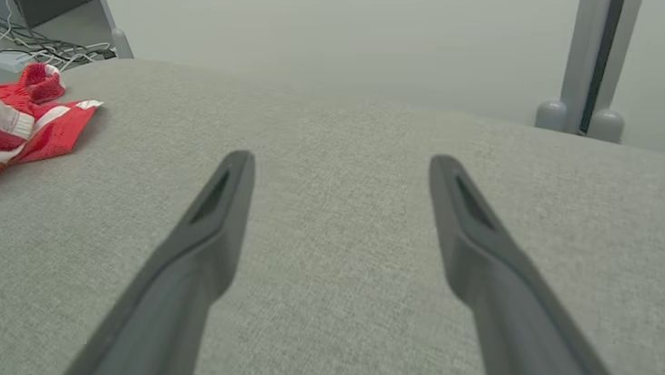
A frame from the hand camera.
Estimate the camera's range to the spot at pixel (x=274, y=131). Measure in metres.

0.384m

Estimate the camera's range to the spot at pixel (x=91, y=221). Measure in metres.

0.313m

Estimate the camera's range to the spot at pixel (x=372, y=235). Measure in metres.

0.274m

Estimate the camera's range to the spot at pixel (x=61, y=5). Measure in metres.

1.944m

